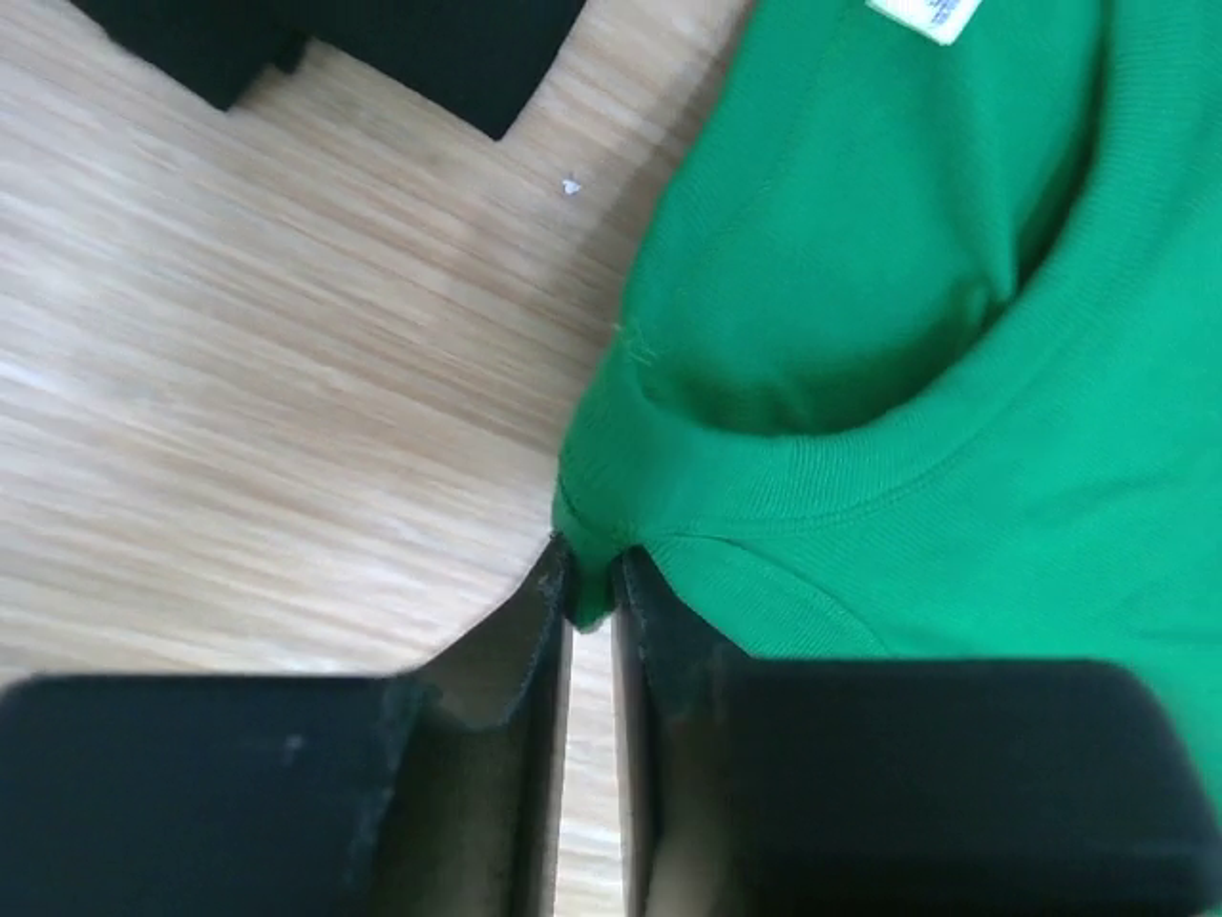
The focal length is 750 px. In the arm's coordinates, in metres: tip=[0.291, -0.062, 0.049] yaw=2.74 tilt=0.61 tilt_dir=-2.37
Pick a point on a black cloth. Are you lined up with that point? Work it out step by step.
Black cloth: at (472, 56)
Where the gripper would land, going straight down: (577, 523)
Error right in the image ≈ -0.018 m
Error up in the image ≈ 0.092 m
Image right, in the arm's axes = (cos(yaw), sin(yaw)) = (cos(2.74), sin(2.74)) = (-0.920, 0.391)
Image up, in the arm's axes = (-sin(yaw), cos(yaw)) = (-0.391, -0.920)
Move = error right × image right + error up × image up = -0.018 × (-0.920, 0.391) + 0.092 × (-0.391, -0.920) = (-0.019, -0.092) m
New position = tip + move = (0.291, -0.062) + (-0.019, -0.092) = (0.272, -0.154) m
Distance to move = √((-0.019)² + (-0.092)²) = 0.094 m
Lined up (within 0.02 m)? 0.094 ≥ 0.02, so no
